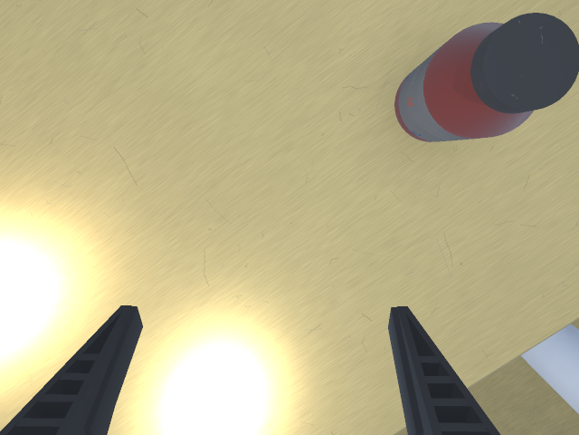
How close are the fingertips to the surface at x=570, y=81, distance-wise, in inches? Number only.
4.8

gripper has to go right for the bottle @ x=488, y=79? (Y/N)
Y

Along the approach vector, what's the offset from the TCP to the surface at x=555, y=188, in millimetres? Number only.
162

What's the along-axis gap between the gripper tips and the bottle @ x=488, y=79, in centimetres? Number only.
6.9

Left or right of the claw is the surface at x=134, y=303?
left

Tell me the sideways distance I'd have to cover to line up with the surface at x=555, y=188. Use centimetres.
right by 16.1

